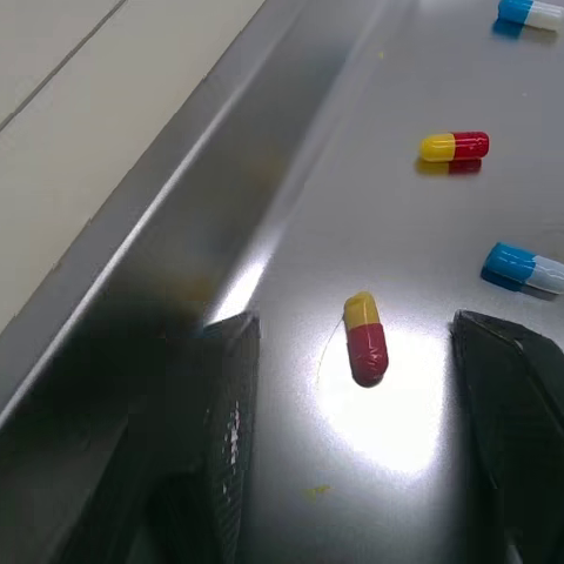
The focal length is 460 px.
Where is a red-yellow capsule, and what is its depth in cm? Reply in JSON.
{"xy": [367, 343], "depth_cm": 9.7}
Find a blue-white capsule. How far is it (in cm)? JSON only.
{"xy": [508, 261], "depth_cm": 10.4}
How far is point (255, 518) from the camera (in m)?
0.086
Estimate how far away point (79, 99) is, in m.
0.155
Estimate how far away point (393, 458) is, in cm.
9.1
